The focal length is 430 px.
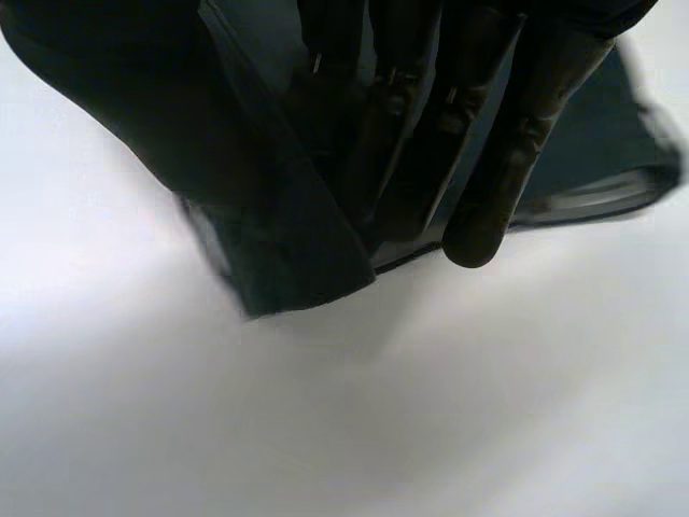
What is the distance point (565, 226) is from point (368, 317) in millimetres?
210

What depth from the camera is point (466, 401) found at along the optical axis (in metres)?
0.361

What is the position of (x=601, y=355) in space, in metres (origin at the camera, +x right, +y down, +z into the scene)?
(0.234, 0.091, 0.379)

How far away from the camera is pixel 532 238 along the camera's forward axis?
1.296 feet

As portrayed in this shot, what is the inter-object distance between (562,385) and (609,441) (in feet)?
0.205

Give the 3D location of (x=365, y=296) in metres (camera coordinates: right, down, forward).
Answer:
(0.021, 0.036, 0.367)

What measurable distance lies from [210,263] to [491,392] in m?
0.264

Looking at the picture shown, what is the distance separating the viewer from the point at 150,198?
36.4cm

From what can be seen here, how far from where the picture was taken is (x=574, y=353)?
37.7cm

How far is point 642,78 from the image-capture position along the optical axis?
0.447 meters

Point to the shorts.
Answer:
[270, 215]

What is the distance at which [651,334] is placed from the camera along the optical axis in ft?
1.268

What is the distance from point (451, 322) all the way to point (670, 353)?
20.9 centimetres

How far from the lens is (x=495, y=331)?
0.373 meters

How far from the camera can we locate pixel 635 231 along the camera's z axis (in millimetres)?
406
